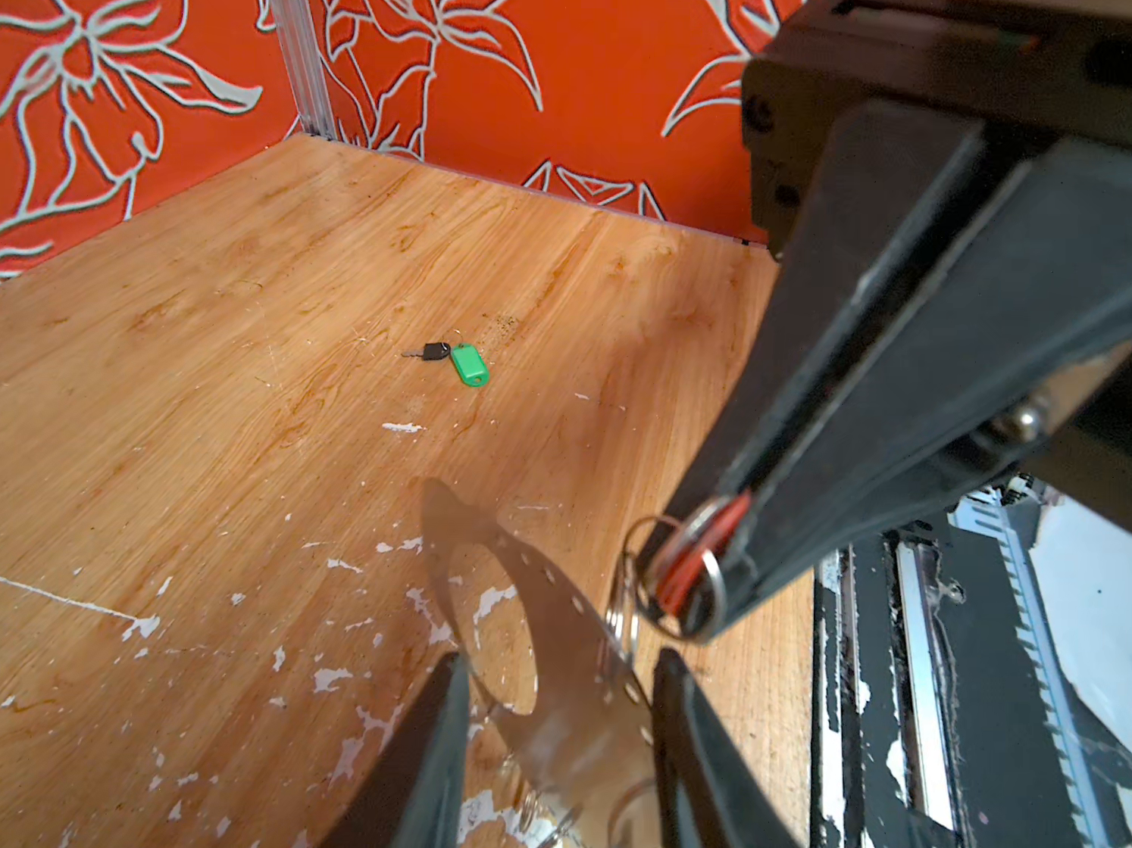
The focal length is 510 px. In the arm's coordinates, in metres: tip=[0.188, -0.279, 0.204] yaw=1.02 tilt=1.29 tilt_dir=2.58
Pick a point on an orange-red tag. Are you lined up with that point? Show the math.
Orange-red tag: pixel (683, 570)
Where the gripper would land if lowered vertically: (536, 846)
Error right in the picture ≈ 0.017 m
Error up in the picture ≈ 0.002 m
Picture right, in the arm's axes = (cos(yaw), sin(yaw)) = (cos(1.02), sin(1.02)) = (0.523, 0.852)
Picture up, in the arm's axes = (-sin(yaw), cos(yaw)) = (-0.852, 0.523)
Move = error right * picture right + error up * picture up = 0.017 * (0.523, 0.852) + 0.002 * (-0.852, 0.523) = (0.007, 0.016) m
Target = tip + move = (0.188, -0.279) + (0.007, 0.016) = (0.195, -0.263) m
Length of the move = sqrt(0.007^2 + 0.016^2) = 0.017 m
Lined up (within 0.02 m)? 0.017 < 0.02, so yes
